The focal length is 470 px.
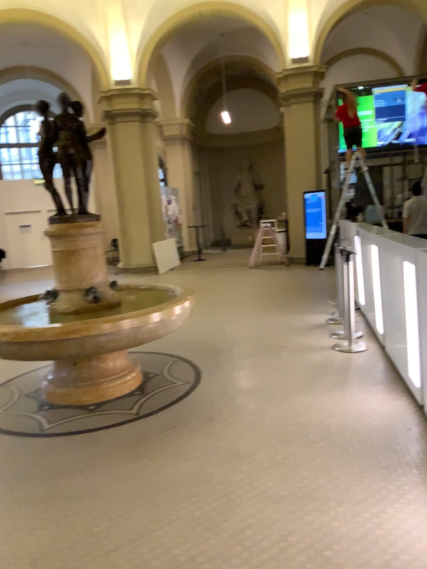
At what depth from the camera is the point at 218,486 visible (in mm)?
2588

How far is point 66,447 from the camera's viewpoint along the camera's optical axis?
10.5 feet

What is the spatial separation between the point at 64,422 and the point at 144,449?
0.84 meters

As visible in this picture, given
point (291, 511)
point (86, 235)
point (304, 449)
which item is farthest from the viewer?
point (86, 235)

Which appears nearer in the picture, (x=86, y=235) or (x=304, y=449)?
(x=304, y=449)

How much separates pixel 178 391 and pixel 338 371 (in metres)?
1.43

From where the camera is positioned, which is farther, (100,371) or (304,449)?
(100,371)

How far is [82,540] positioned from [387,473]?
163 centimetres

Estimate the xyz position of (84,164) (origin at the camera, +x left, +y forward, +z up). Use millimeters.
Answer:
(1130, 4098, 1031)

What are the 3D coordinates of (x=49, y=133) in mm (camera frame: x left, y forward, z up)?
(1406, 4000, 1271)

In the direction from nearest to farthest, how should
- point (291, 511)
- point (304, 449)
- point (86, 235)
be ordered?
point (291, 511)
point (304, 449)
point (86, 235)

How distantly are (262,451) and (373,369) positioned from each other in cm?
168

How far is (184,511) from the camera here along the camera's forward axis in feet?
7.86

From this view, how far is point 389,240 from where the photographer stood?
3.92 meters

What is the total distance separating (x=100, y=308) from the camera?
13.6 ft

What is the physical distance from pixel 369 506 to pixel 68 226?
302 cm

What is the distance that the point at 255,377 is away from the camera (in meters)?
4.18

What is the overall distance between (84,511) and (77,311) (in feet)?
6.28

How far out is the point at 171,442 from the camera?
10.3ft

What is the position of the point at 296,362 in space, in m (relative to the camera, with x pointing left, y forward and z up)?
(-0.78, 4.51, -0.76)

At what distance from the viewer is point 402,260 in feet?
11.3

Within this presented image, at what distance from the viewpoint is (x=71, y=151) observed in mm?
4027
